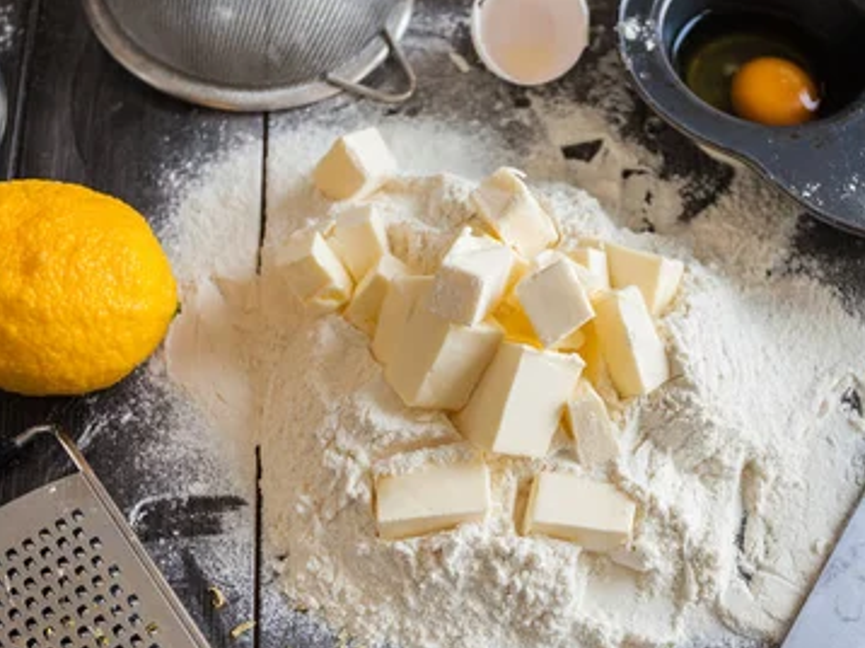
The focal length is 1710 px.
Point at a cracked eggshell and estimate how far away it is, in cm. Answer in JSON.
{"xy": [530, 27], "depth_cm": 61.4}
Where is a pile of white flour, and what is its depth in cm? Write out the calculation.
Pixel: (680, 460)
Edges: (172, 330), (861, 482)
Span in pixels = √((861 - 172)² + (482 - 330)²) = 706 px
Actual span ≈ 21.3 cm
Depth = focal length × actual span / span in pixels = 1710 × 21.3 / 706 = 51.6 cm
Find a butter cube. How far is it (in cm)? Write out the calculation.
Pixel: (520, 400)
Edges: (477, 443), (564, 356)
Span in pixels = √((564 - 477)² + (443 - 356)²) = 123 px
Actual span ≈ 3.5 cm
Depth = focal length × actual span / span in pixels = 1710 × 3.5 / 123 = 48.7 cm
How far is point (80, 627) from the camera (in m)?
0.474
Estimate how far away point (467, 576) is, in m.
0.491
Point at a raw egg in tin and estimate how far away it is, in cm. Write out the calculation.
Pixel: (755, 66)
Edges: (677, 39), (827, 95)
Span in pixels = √((827 - 677)² + (95 - 39)²) = 160 px
Actual span ≈ 5.7 cm
Depth = focal length × actual span / span in pixels = 1710 × 5.7 / 160 = 60.9 cm
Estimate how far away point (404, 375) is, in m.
0.501
